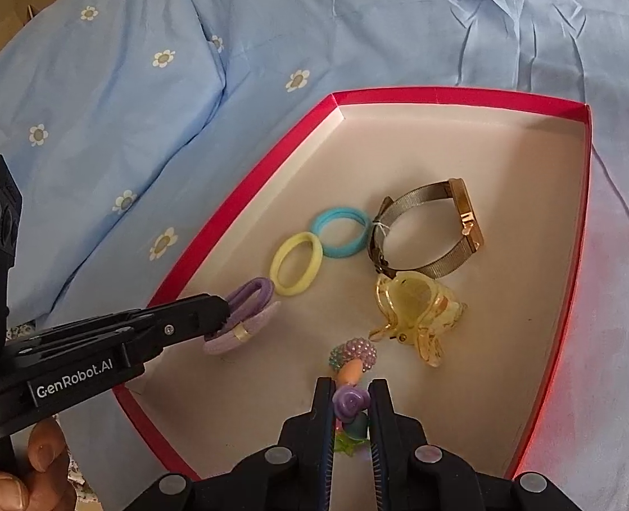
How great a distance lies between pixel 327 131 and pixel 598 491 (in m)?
0.301

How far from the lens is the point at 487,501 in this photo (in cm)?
5.4

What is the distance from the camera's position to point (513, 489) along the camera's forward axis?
0.177ft

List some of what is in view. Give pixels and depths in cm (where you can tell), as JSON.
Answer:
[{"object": "blue flowered sheet", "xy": [397, 13], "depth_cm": 36.5}, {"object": "yellow hair tie", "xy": [295, 264]}, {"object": "red-rimmed box", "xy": [579, 205]}, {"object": "purple hair tie", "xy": [250, 301]}, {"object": "watch", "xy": [430, 239], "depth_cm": 17.5}, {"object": "colourful bead bracelet", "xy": [349, 399]}]

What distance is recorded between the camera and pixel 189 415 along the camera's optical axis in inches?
6.77

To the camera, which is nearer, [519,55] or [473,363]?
[473,363]

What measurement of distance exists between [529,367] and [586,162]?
0.355 ft

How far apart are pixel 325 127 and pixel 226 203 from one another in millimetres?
113

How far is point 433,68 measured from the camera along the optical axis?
1.135 feet

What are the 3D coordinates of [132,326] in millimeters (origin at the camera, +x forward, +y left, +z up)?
(128, 77, -27)

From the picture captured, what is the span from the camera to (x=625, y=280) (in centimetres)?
11.1

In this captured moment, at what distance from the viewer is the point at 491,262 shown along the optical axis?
0.491 ft

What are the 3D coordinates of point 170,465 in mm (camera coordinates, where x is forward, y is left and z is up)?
(128, 70, -93)

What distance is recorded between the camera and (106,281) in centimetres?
40.1

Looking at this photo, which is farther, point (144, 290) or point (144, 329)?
point (144, 290)

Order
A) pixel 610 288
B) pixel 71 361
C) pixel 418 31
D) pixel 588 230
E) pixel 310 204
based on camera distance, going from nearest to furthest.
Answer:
pixel 71 361 → pixel 610 288 → pixel 588 230 → pixel 310 204 → pixel 418 31

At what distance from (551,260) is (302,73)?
471 millimetres

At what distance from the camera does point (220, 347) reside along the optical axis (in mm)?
166
